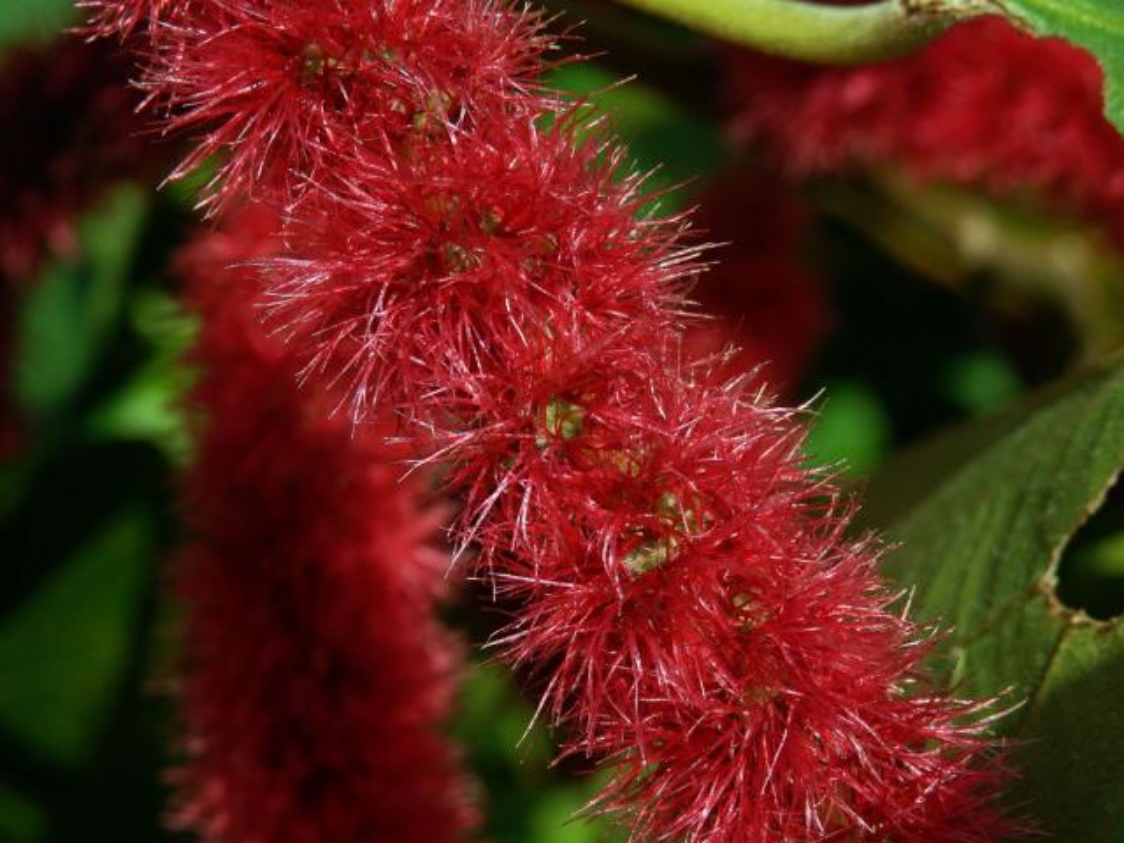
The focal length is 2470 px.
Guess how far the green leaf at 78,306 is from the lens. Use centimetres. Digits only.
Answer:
24.4
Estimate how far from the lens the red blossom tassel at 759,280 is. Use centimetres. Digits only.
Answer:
22.0
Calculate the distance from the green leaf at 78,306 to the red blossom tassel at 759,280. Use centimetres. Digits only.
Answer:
7.0
